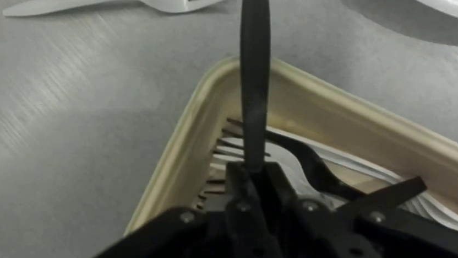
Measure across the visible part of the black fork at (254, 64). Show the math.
Physical size ≈ 1.2 cm
Edge pixels: (240, 64), (270, 64)
Size in the image = 270 - 240 = 30 px
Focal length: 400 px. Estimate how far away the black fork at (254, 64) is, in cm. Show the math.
Depth = focal length × physical size / size in the image = 400 × 1.2 / 30 = 16.0 cm
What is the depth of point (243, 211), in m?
0.125
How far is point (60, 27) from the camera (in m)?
0.253
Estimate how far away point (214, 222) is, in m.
0.127
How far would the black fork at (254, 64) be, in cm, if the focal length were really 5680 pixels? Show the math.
Depth = focal length × physical size / size in the image = 5680 × 1.2 / 30 = 227.2 cm
